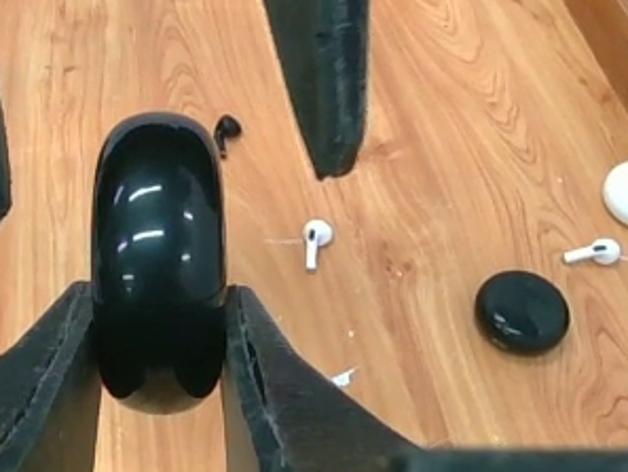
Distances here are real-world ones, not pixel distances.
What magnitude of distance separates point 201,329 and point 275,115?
0.451 m

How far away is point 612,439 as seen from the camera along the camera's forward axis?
0.441 m

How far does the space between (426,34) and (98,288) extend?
0.544 m

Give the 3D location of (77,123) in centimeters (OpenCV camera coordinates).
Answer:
(-15.8, -7.5, 53.4)

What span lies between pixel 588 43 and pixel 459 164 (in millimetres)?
170

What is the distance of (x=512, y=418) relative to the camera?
44.1cm

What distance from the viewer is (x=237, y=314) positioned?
0.127 metres

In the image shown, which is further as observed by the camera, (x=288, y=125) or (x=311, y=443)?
(x=288, y=125)

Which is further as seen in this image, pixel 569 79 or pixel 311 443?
pixel 569 79

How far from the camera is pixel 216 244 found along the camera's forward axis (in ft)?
0.401

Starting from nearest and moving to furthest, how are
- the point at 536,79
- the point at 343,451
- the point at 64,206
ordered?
the point at 343,451 → the point at 64,206 → the point at 536,79

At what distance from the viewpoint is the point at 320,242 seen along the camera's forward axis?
1.612ft

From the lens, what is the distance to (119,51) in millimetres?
584

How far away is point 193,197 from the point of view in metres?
0.121

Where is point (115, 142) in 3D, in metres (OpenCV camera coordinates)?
(-0.032, -0.015, 0.129)

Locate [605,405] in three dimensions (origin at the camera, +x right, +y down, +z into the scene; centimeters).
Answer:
(14.9, 8.7, 45.2)

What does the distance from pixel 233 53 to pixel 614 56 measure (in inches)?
10.57

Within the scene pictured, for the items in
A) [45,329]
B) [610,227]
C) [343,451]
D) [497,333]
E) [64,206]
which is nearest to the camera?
[343,451]

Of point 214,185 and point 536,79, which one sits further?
point 536,79

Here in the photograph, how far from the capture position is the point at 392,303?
0.476 metres

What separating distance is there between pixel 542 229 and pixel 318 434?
1.507ft

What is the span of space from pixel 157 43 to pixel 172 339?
510 millimetres

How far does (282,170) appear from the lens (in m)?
0.529
